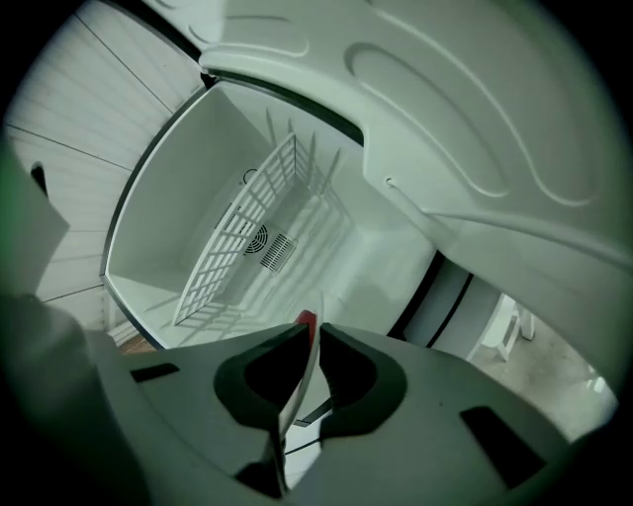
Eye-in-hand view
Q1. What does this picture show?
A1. A gripper is held in front of an open, pale, box-like container with a grid divider and vents inside.

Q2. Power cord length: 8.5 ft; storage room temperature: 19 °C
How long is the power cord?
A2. 8.5 ft

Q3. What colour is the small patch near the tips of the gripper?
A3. The small patch near the gripper tips is red.

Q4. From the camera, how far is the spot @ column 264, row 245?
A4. around 34.1 cm

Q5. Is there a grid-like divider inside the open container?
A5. Yes, there is.

